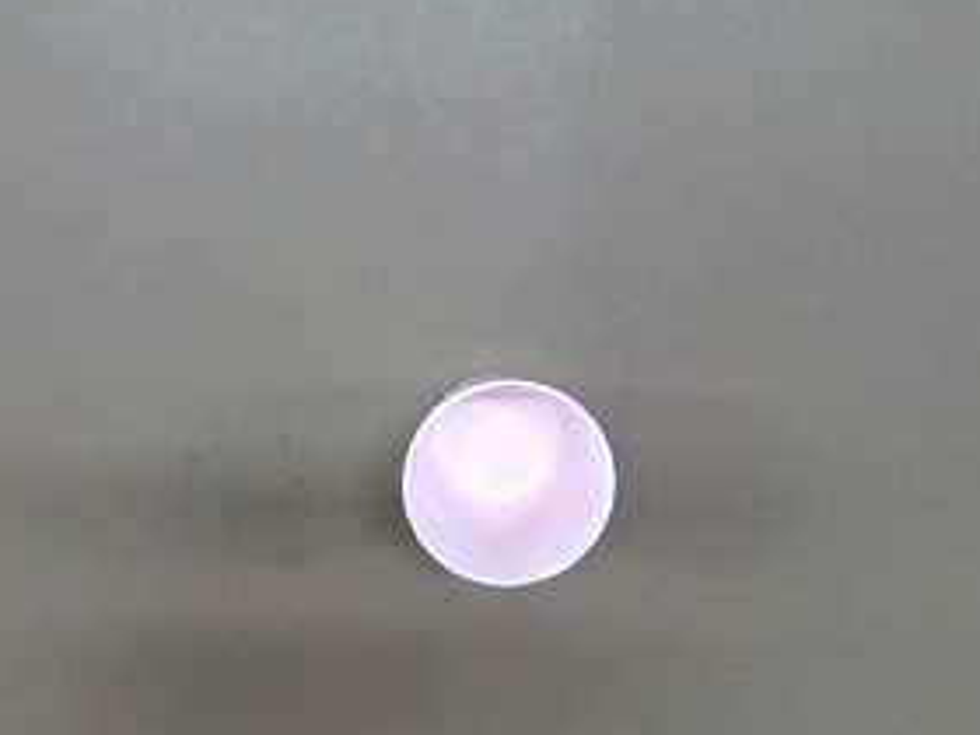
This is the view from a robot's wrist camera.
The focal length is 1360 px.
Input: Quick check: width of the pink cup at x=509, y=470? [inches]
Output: 3.2 inches
